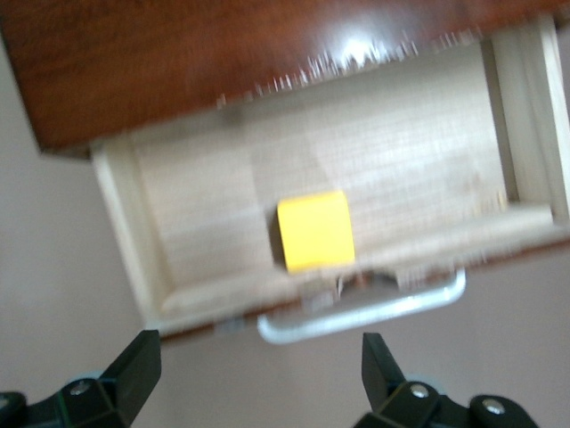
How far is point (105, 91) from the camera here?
200mm

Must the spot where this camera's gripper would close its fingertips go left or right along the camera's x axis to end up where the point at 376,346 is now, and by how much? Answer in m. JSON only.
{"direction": "right", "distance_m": 0.045}

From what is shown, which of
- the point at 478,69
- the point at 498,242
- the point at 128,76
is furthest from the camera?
the point at 478,69

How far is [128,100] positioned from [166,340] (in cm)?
16.0

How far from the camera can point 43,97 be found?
202mm

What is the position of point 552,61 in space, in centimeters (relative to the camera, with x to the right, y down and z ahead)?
(18.0, -10.4, 23.1)

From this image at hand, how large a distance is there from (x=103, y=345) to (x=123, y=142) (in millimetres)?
289

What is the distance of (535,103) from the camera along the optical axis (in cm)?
24.8

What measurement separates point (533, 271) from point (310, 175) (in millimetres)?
328

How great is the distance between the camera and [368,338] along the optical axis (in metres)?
0.14

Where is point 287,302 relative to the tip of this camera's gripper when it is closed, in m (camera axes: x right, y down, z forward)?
(0.011, 0.001, 0.077)

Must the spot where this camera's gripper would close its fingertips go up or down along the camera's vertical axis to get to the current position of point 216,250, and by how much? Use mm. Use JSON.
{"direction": "up", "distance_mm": 30}

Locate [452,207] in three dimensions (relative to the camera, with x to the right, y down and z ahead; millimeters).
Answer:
(140, -7, 290)

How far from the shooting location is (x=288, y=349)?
425mm

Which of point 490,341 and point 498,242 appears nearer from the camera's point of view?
point 498,242

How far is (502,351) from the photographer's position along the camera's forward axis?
0.42 metres

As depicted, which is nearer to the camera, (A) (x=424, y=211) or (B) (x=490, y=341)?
(A) (x=424, y=211)

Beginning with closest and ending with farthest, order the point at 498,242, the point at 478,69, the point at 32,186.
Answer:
the point at 498,242
the point at 478,69
the point at 32,186

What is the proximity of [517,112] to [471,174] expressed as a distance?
56 millimetres

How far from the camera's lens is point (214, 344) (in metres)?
0.42

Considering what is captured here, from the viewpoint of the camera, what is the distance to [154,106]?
0.655 feet

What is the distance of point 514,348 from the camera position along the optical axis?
0.42 meters

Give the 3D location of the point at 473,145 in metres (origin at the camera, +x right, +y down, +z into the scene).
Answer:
(0.155, -0.058, 0.285)

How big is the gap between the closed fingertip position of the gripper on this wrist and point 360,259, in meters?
0.12

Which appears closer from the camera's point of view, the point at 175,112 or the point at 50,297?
the point at 175,112

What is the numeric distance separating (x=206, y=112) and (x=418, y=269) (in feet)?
0.67

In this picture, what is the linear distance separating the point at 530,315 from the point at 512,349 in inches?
1.87
